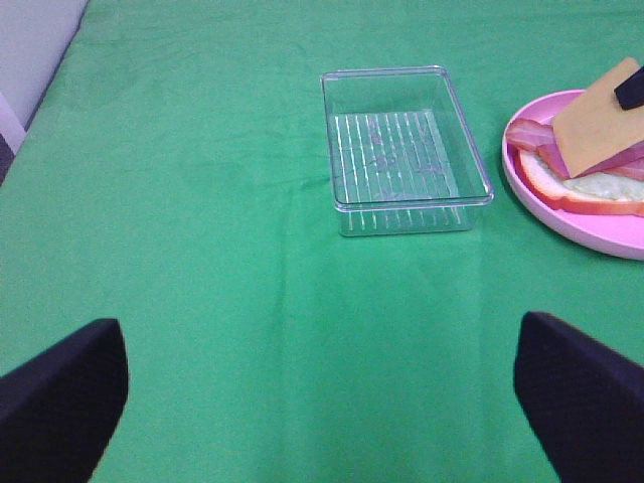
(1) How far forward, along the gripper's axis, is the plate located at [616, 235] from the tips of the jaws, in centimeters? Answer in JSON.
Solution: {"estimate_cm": 29.9}
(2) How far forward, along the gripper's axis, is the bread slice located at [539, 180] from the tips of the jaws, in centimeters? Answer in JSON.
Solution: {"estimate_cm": 33.6}
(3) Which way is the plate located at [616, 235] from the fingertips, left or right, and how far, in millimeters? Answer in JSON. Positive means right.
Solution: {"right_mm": 263}
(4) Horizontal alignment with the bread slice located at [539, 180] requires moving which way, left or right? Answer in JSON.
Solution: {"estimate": "right"}
